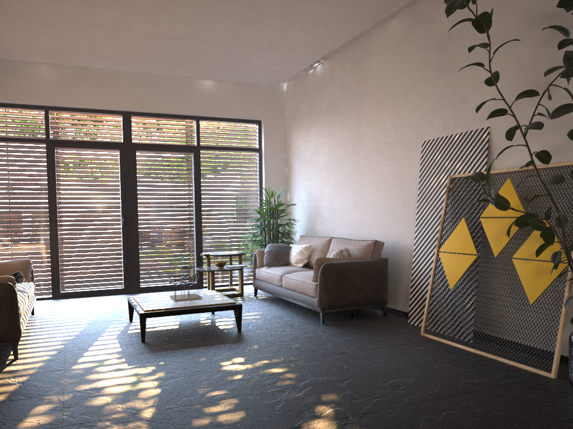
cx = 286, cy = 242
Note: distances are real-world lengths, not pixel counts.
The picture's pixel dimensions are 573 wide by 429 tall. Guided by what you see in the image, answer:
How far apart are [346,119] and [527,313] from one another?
3.74 metres

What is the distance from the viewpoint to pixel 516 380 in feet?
11.7

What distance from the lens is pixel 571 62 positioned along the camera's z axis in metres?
3.06

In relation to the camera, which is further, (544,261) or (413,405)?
(544,261)

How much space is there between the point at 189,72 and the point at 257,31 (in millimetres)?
1988

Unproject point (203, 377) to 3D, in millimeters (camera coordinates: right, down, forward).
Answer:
(-625, 1029, 3755)

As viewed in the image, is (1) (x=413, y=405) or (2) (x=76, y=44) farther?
(2) (x=76, y=44)

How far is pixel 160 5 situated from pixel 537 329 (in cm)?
479

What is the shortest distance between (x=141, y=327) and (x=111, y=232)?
350cm

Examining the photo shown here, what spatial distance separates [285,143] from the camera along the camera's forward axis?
8.85m

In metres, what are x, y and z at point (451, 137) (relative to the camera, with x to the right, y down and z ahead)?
(1.69, -1.06, 5.05)

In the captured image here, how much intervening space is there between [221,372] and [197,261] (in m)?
4.70

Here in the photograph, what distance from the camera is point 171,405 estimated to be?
3197 mm

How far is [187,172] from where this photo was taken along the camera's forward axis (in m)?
8.34

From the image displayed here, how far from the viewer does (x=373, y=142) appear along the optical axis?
636cm

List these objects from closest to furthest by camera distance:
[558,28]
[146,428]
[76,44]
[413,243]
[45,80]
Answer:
1. [146,428]
2. [558,28]
3. [413,243]
4. [76,44]
5. [45,80]

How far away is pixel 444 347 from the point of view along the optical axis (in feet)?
14.8

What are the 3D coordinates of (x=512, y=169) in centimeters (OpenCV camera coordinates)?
(196, -63, 430)

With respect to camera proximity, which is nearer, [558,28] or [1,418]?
[1,418]

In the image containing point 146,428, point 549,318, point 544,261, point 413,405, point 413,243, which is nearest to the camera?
point 146,428

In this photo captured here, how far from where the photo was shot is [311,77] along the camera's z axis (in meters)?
7.89

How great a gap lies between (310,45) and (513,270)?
3952mm

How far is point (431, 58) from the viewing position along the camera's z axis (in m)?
5.31
